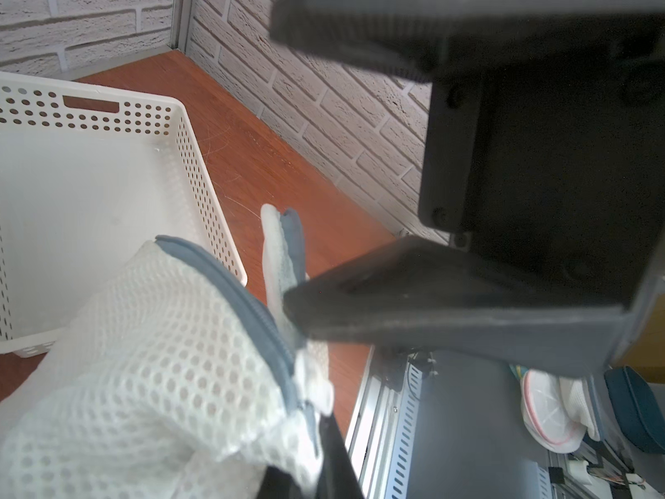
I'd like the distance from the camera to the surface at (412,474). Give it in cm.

46.3 cm

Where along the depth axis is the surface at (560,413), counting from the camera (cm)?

63.8 cm

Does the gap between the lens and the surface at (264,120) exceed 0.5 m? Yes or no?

Yes

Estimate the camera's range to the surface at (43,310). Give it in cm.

29.8 cm

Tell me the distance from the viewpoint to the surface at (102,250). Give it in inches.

14.4 in

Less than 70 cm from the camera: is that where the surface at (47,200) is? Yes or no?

Yes

